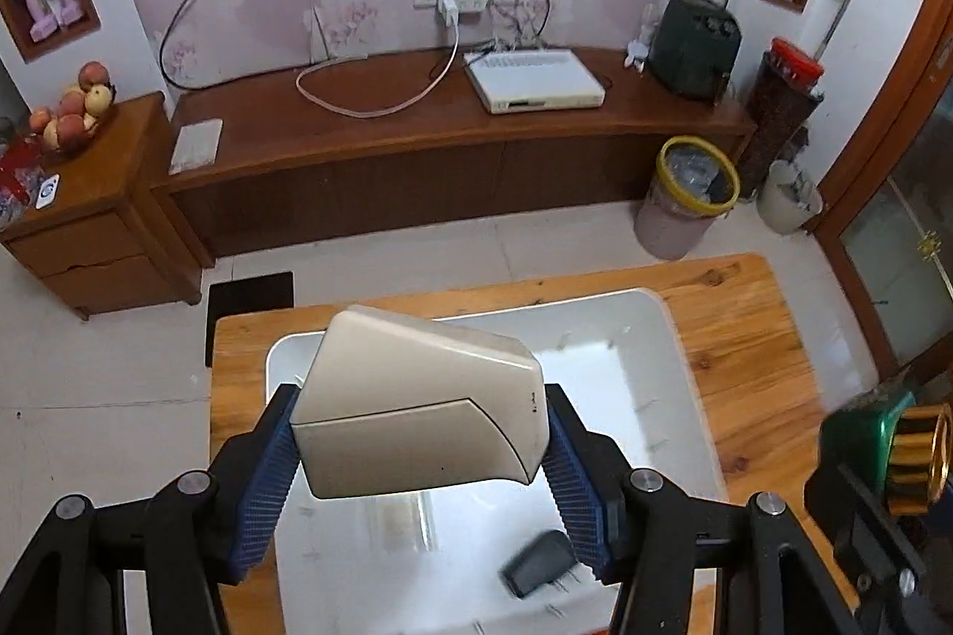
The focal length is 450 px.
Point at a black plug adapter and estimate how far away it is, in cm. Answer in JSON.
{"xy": [537, 572], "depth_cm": 27.1}
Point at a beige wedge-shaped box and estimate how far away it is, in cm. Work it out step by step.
Position in the image: (415, 403)
Opposite edges: (295, 406), (544, 387)
Size in pixels = sqrt((544 - 295)**2 + (406 - 387)**2) = 250 px
Physical size ~ 5.4 cm
Distance from the camera = focal length * physical size / size in pixels = 450 * 5.4 / 250 = 9.7 cm
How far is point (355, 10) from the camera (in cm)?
103.7
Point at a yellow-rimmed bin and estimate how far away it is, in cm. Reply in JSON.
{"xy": [693, 198], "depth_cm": 97.3}
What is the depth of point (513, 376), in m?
0.092
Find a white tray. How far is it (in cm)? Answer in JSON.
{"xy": [670, 374], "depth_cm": 31.4}
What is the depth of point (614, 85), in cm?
110.5
